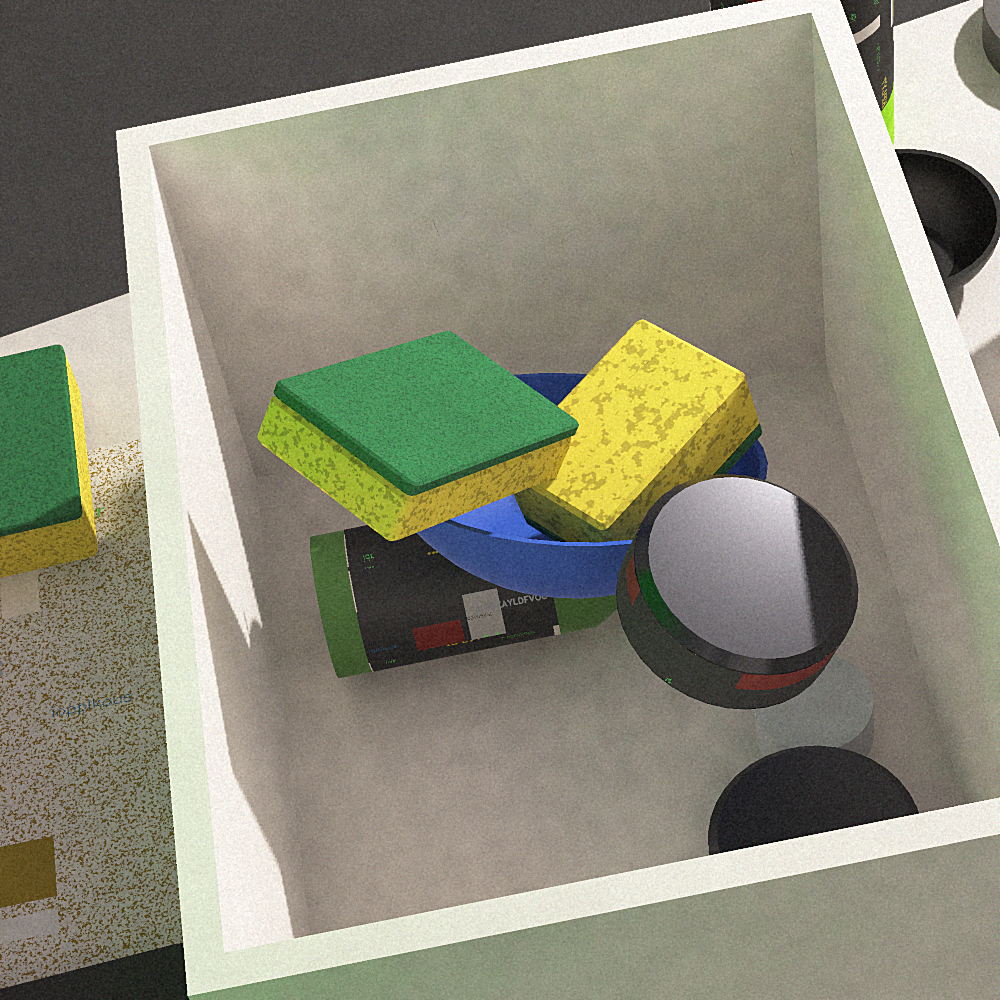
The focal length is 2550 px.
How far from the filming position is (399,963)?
2.617 feet

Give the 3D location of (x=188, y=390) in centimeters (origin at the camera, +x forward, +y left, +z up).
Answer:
(100.6, 12.3, 4.3)

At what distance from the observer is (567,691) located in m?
1.108

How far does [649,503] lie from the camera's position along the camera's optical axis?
0.985 metres

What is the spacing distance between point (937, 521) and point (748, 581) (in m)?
0.096

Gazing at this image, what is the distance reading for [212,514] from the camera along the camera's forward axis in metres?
1.003

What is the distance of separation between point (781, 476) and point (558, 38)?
1282mm

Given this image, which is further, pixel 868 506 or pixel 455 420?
pixel 868 506

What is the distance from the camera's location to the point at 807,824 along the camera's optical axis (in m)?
1.012

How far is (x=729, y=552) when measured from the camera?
92.9 centimetres

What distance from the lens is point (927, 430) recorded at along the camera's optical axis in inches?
37.72

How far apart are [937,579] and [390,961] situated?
1.031 ft

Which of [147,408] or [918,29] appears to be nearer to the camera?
[147,408]

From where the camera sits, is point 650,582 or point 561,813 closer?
point 650,582

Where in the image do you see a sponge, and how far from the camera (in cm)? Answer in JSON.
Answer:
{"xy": [416, 433], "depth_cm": 92.4}

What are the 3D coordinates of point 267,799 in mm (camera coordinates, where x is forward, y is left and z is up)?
(996, 91, -117)

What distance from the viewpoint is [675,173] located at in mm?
1094

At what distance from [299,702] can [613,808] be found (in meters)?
0.151
